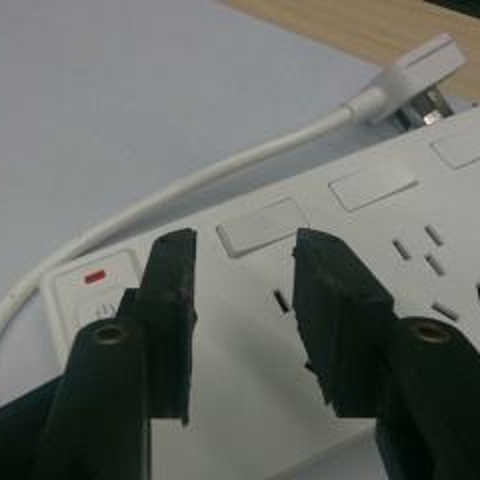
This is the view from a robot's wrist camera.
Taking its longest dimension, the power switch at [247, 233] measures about 2.9 centimeters.
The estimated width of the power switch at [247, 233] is 1.2 centimeters.
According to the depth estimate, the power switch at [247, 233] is 14.6 centimeters from the camera.
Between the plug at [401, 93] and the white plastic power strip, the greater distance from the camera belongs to the plug.
